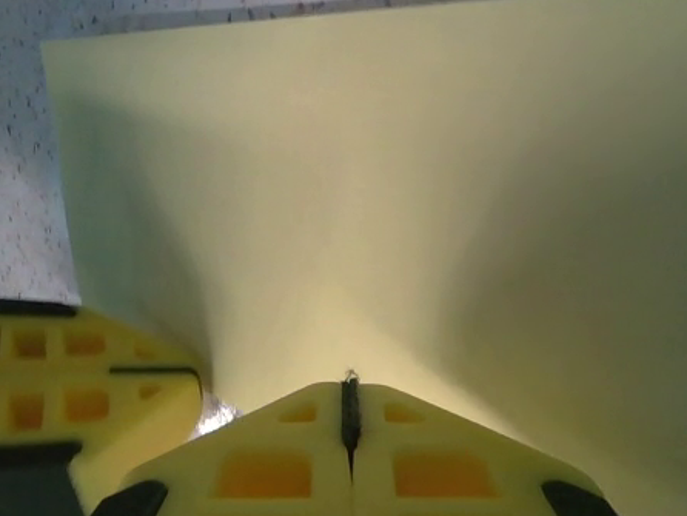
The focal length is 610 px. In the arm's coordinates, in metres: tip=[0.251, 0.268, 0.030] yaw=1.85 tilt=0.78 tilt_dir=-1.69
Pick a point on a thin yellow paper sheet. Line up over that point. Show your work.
Thin yellow paper sheet: at (546, 211)
Where the gripper would land: (435, 368)
Gap right in the image ≈ 0.020 m
Gap up in the image ≈ 0.032 m
Image right, in the arm's axes = (cos(yaw), sin(yaw)) = (cos(1.85), sin(1.85)) = (-0.276, 0.961)
Image up, in the arm's axes = (-sin(yaw), cos(yaw)) = (-0.961, -0.276)
Move = gap right × image right + gap up × image up = 0.020 × (-0.276, 0.961) + 0.032 × (-0.961, -0.276) = (-0.036, 0.010) m
New position = tip + move = (0.251, 0.268) + (-0.036, 0.010) = (0.215, 0.278) m
Distance to move = √((-0.036)² + 0.010²) = 0.037 m
Lined up before moving (within 0.02 m)? 0.037 ≥ 0.02, so no
